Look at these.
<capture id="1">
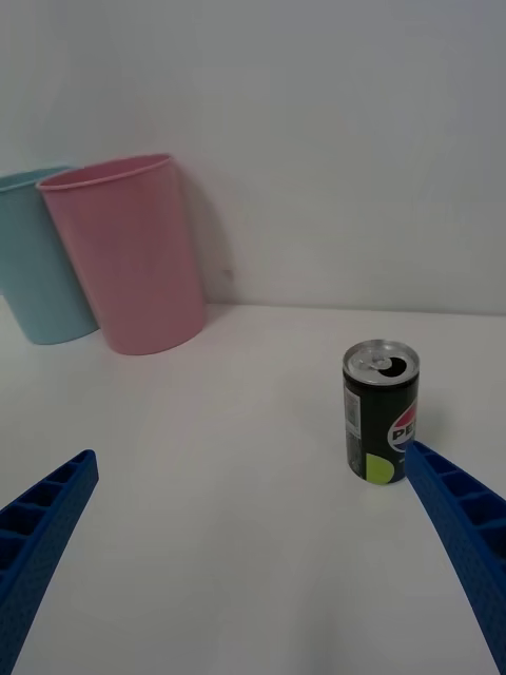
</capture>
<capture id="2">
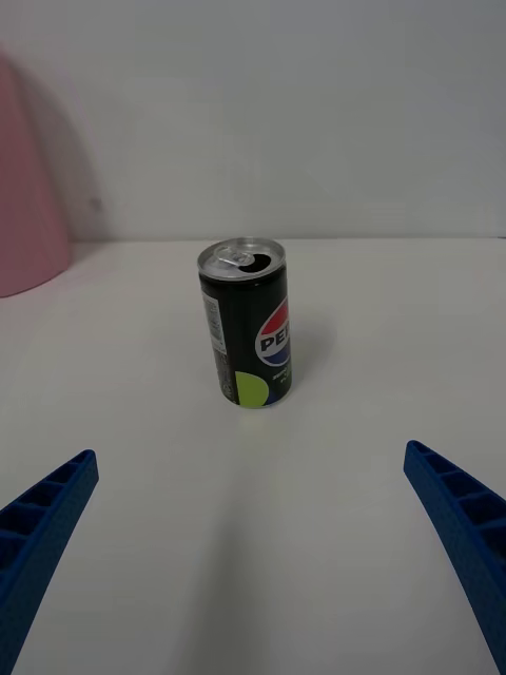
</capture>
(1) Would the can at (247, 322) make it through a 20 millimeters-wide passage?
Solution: nope
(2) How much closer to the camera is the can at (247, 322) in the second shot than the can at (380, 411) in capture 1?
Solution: 41 millimeters
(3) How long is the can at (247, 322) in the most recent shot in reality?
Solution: about 113 millimeters
